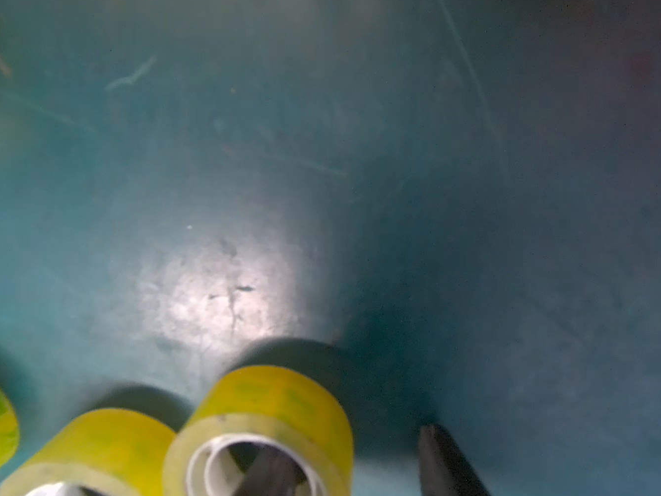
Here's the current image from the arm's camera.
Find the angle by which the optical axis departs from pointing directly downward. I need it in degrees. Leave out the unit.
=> 13
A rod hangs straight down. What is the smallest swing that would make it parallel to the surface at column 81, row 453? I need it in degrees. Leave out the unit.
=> 24
